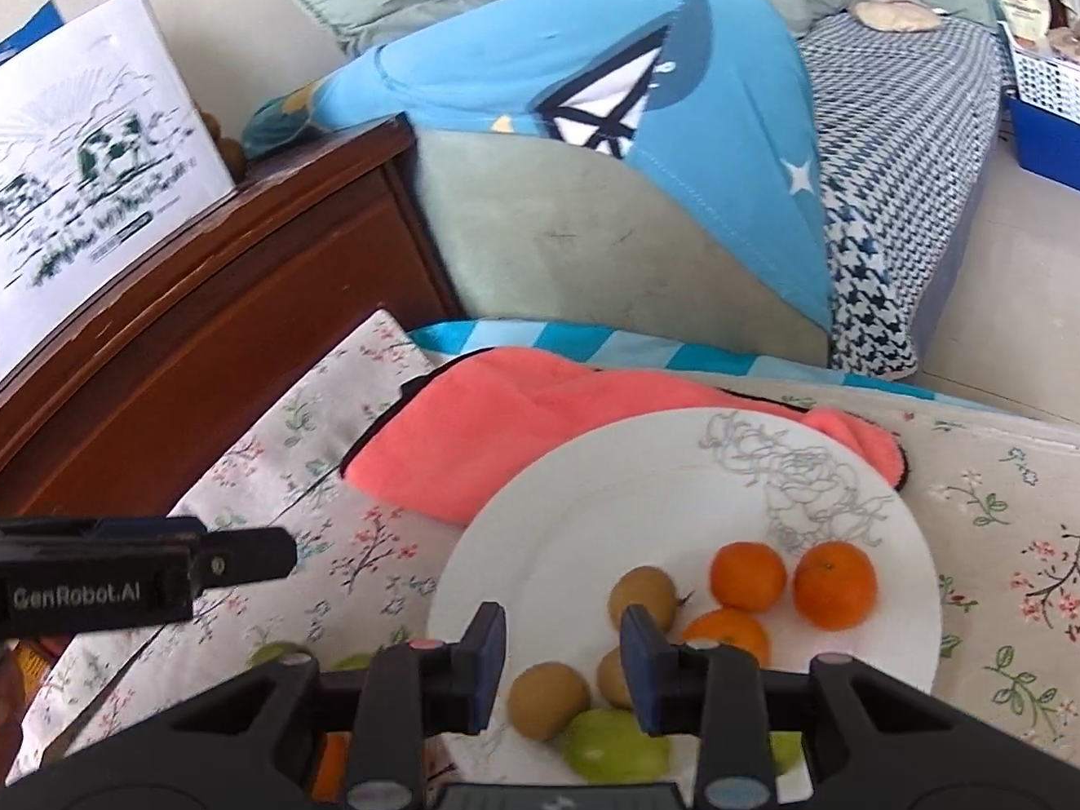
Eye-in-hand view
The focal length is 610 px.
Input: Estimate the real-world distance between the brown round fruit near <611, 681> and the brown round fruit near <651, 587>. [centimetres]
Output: 3.9
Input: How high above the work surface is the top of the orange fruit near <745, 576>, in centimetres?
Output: 3.6
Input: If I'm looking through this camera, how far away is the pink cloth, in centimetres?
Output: 33.1
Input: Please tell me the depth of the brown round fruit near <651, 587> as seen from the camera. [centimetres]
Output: 22.1
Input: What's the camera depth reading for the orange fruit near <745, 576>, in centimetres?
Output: 20.9
